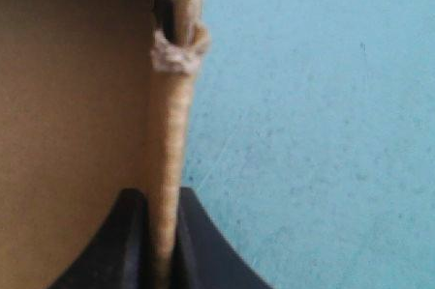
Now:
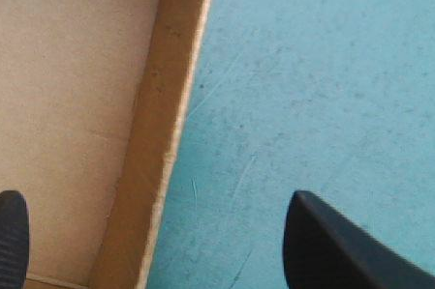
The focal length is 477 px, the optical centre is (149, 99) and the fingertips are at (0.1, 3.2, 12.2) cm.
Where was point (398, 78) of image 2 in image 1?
[401, 156]
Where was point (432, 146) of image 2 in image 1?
out of view
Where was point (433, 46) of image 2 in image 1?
[431, 118]
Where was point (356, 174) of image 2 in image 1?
[371, 270]
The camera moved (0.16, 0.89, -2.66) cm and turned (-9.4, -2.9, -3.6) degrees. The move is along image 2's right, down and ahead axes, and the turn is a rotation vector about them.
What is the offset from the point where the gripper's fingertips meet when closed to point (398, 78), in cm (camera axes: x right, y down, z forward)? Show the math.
In image 1: (401, 156)
Lens distortion: small
Without the rotation = (401, 156) rotated by (9.4, 2.9, 3.6) degrees = (429, 95)
Shift in x = 429 - 398 = 31 px
Pixels from centre = 429 - 149 = 280 px
Depth = (focal length * move right - pixels from centre * move ahead) / shift = (477 * 0.16 - 280 * (-2.66)) / 31 = (76.32 - (-744.8)) / 31 = 821.12 / 31 = 26.5 cm
Right of the camera = (x - centre x) * depth / focal length = (398 - 149) * 26.5 / 477 = 13.8 cm
Down from the camera = (y - centre y) * depth / focal length = (78 - 99) * 26.5 / 477 = -1.2 cm
Offset = (right, down, depth) - fingertips = (13.8, -1.2, 26.5) - (0.1, 3.2, 12.2) = (13.7, -4.4, 14.3) cm
Would closing now pinch that exact spot? no
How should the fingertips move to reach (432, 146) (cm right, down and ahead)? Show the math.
In image 1: out of view, so can't triangulate
Estimated depth ~ 26.7 cm
Right of the camera ~ 15.6 cm
Down from the camera ~ 2.6 cm
Offset = (right, down, depth) - fingertips = (15.6, 2.6, 26.7) - (0.1, 3.2, 12.2) = (15.5, -0.6, 14.5) cm
Would closing now pinch that exact spot? no
